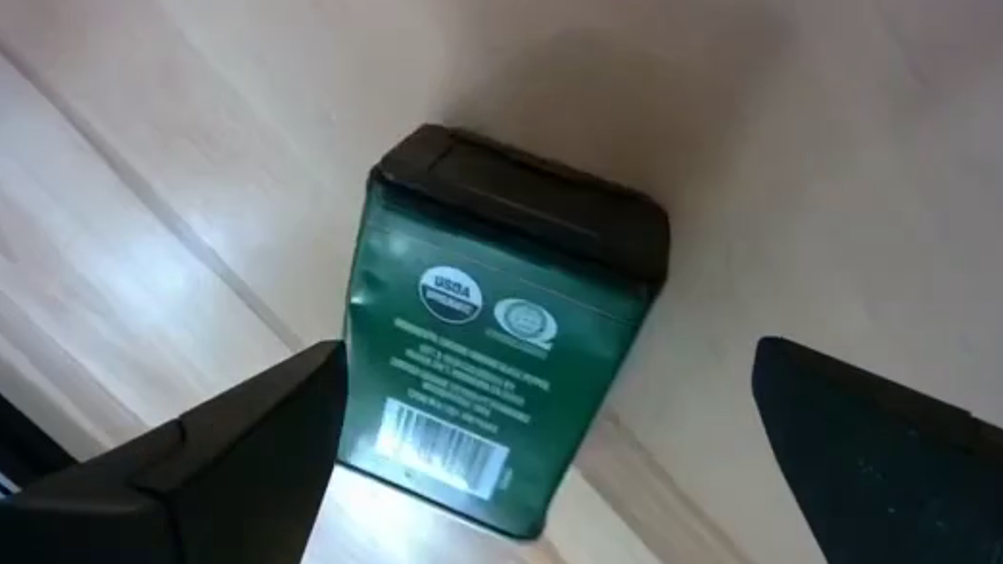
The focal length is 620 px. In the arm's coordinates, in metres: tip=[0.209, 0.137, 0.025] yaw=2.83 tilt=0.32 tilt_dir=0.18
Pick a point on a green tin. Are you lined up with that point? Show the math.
Green tin: at (499, 355)
Where the gripper would land: (561, 335)
Gap right in the image ≈ -0.012 m
Gap up in the image ≈ -0.007 m
Image right, in the arm's axes = (cos(yaw), sin(yaw)) = (cos(2.83), sin(2.83)) = (-0.952, 0.307)
Image up, in the arm's axes = (-sin(yaw), cos(yaw)) = (-0.307, -0.952)
Move = gap right × image right + gap up × image up = -0.012 × (-0.952, 0.307) + (-0.007) × (-0.307, -0.952) = (0.014, 0.003) m
Goal = tip + move = (0.209, 0.137) + (0.014, 0.003) = (0.223, 0.140) m
Length of the move = √(0.014² + 0.003²) = 0.014 m
Lined up (within 0.02 m)? 0.014 < 0.02, so yes
